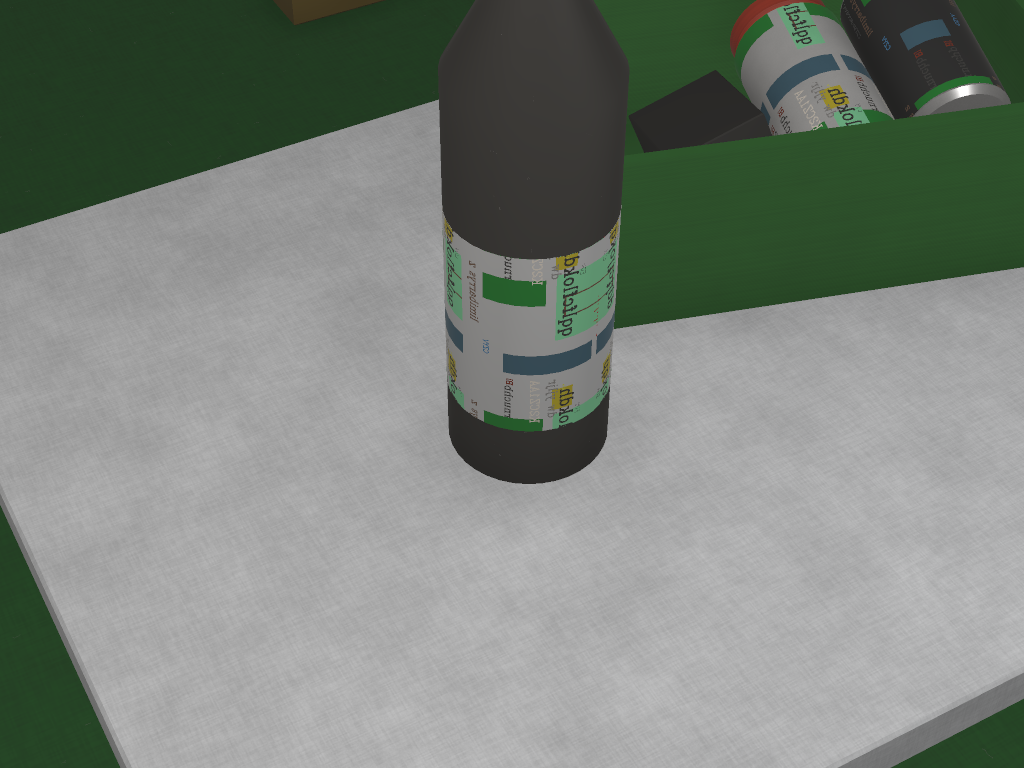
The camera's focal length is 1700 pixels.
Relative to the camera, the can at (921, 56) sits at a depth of 1001 millimeters.
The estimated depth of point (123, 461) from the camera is 921 millimeters.
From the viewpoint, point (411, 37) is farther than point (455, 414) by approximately 1477 millimeters.
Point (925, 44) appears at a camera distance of 1004 millimeters.
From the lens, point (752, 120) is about 1005 millimeters away.
